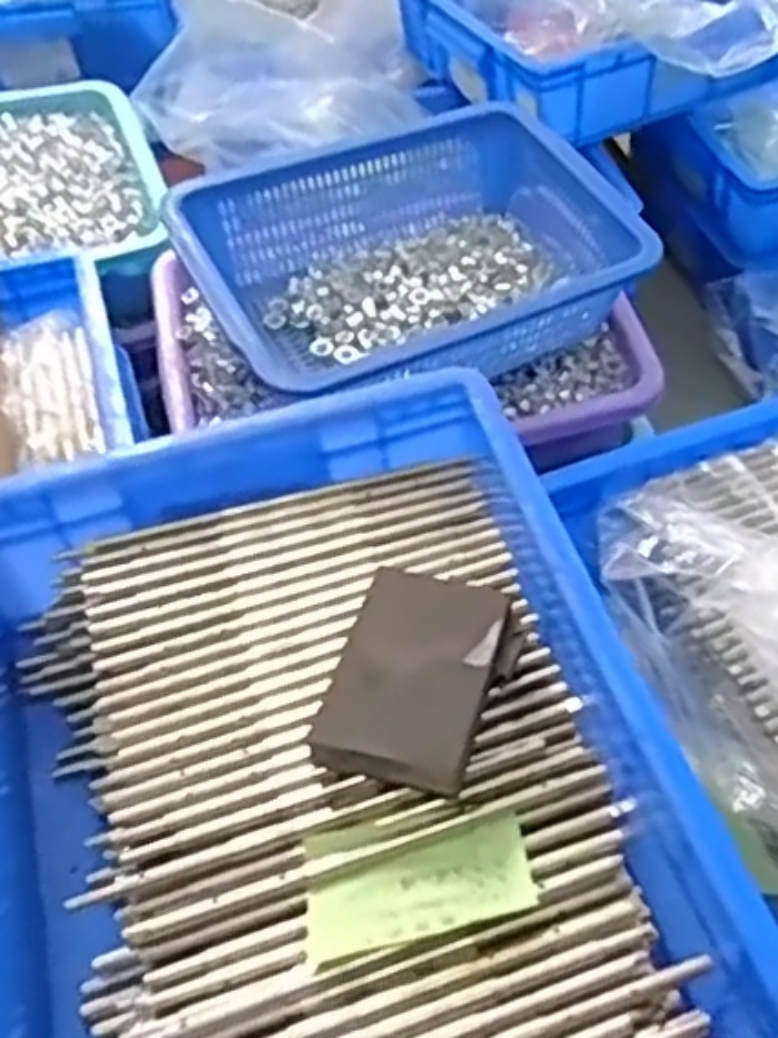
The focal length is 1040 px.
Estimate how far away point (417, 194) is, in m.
0.736
